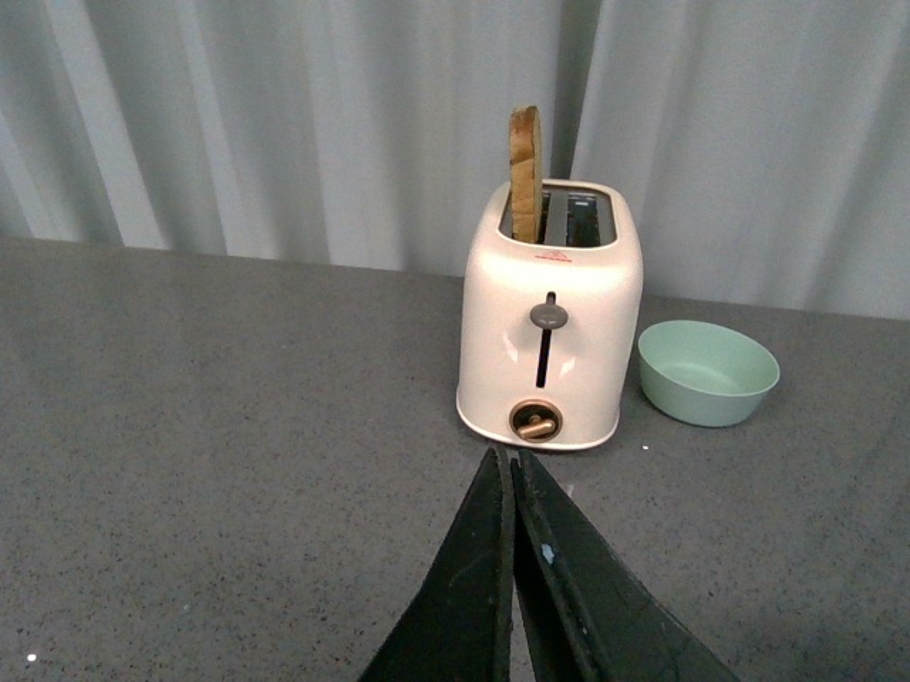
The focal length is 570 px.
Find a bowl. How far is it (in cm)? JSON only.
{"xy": [708, 375], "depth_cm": 55.4}
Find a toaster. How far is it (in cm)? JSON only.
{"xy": [550, 304], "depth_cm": 36.3}
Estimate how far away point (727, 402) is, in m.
0.455
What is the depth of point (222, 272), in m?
0.750
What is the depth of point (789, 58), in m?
0.537
